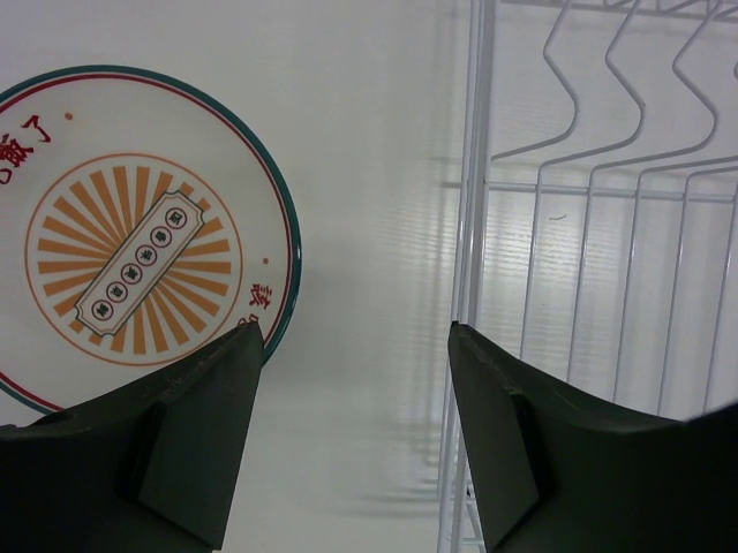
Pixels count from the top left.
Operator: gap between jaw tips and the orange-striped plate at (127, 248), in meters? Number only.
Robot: 0.181
